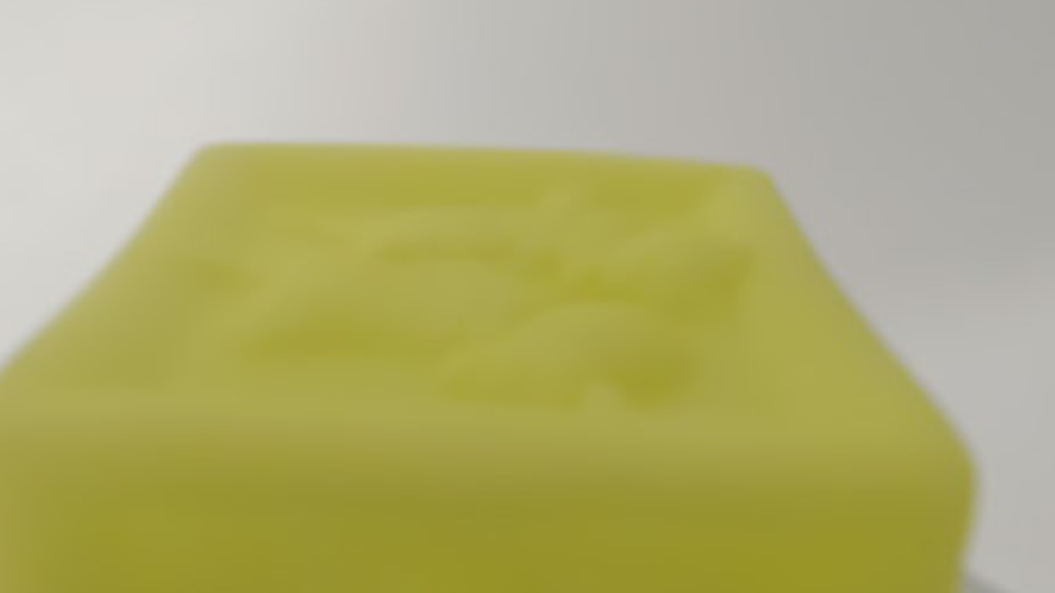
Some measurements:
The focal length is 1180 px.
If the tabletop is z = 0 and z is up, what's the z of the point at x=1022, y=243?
0.0 cm

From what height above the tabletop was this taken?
31.1 cm

